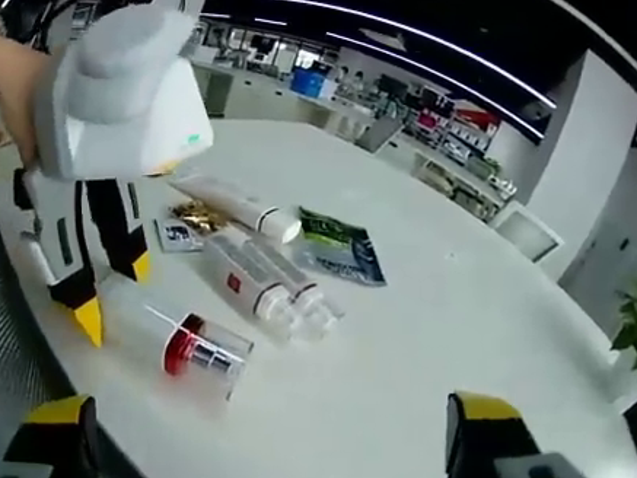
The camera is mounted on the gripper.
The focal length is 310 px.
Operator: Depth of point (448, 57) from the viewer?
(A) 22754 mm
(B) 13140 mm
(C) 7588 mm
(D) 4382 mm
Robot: (D) 4382 mm
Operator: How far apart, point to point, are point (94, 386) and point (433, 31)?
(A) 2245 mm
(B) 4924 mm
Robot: (B) 4924 mm
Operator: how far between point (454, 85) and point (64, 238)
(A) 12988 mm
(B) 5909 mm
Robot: (B) 5909 mm
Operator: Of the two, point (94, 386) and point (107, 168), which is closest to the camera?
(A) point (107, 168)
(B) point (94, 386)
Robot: (A) point (107, 168)
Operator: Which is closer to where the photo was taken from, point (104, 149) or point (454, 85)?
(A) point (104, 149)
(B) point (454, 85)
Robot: (A) point (104, 149)
